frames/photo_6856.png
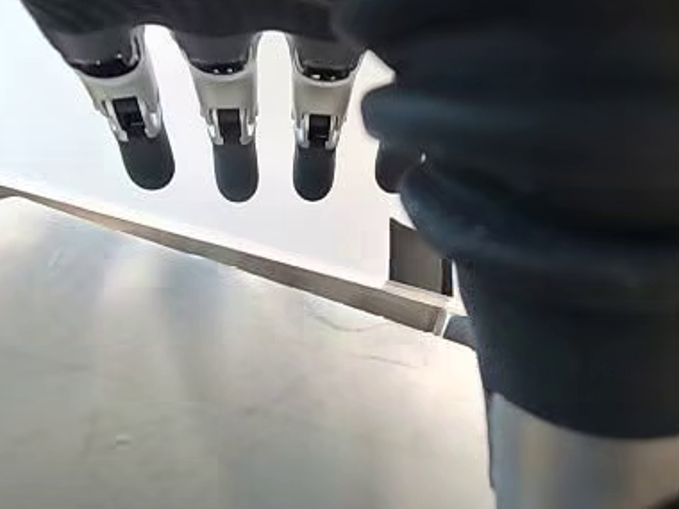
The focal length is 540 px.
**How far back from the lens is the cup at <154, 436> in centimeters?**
I'd estimate 11.9 cm.

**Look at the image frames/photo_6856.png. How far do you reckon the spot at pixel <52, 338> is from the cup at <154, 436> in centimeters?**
Estimated: 3.4 cm.

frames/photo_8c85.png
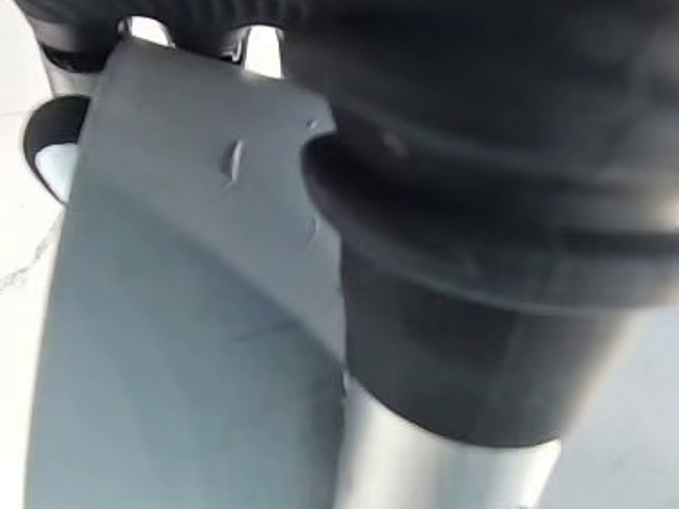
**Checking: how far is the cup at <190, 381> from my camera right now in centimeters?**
8.5 cm, roughly.

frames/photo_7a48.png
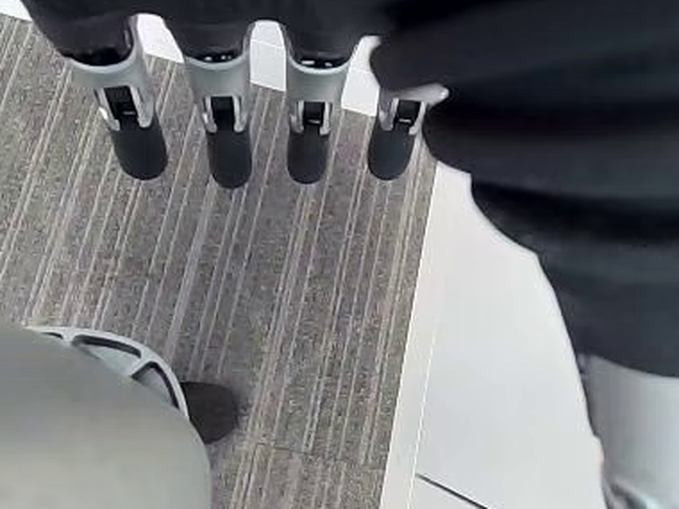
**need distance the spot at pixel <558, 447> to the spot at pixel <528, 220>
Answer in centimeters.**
About 32.0 cm.

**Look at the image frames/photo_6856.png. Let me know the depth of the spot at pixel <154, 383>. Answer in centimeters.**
I'd estimate 12.6 cm.

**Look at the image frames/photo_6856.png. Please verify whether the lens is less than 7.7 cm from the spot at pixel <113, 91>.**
no

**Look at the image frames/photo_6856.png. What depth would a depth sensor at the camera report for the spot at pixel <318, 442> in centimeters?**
Maybe 12.6 cm.

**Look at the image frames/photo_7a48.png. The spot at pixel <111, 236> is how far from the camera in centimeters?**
About 57.1 cm from the camera.

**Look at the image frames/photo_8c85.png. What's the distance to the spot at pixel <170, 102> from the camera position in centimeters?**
8.7 cm, roughly.

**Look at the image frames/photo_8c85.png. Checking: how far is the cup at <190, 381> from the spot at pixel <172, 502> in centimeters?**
They're about 2.0 cm apart.

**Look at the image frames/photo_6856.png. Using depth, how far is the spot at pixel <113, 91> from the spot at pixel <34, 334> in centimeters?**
approx 5.9 cm

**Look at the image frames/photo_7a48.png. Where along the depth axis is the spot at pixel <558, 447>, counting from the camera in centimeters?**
The camera is 34.2 cm from the spot at pixel <558, 447>.

